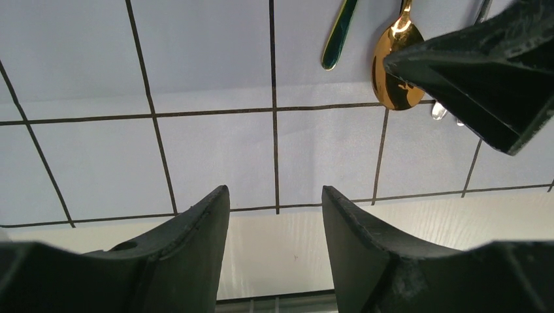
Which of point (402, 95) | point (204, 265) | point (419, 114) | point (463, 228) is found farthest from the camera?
point (463, 228)

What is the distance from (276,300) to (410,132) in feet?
0.677

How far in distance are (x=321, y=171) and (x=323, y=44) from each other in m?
0.094

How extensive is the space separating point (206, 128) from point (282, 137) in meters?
0.055

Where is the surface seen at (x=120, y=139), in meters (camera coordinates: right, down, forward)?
(-0.111, -0.013, 0.196)

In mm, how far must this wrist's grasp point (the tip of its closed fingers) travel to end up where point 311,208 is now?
96

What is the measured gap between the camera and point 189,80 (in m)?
0.182

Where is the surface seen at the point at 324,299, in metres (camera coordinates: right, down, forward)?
(0.048, 0.150, 0.294)

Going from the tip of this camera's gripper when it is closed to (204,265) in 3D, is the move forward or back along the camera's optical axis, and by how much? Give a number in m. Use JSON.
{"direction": "back", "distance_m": 0.054}

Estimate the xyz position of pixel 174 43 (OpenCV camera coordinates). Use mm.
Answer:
(-64, -70, 171)

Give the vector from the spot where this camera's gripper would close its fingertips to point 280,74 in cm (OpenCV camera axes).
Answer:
(0.3, -7.3, 3.6)

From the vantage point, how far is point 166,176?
0.212 meters

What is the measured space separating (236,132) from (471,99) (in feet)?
0.458

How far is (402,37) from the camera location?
177 millimetres

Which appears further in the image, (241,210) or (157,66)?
(241,210)

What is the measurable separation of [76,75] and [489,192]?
333 mm

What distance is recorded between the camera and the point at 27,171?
0.200 m

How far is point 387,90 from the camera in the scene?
0.609ft

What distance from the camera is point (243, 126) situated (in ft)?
0.653

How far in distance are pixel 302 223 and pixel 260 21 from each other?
0.531 ft

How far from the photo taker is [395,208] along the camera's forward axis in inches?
9.67

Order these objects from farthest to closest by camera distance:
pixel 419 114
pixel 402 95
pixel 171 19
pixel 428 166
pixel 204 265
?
pixel 428 166, pixel 419 114, pixel 402 95, pixel 171 19, pixel 204 265

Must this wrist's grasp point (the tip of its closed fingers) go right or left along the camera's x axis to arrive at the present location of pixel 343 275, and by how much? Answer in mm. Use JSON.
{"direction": "right", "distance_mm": 24}

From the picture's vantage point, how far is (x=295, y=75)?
7.33 inches

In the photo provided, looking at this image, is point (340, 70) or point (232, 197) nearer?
point (340, 70)

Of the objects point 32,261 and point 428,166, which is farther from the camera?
point 428,166

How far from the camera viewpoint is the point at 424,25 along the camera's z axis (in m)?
0.179
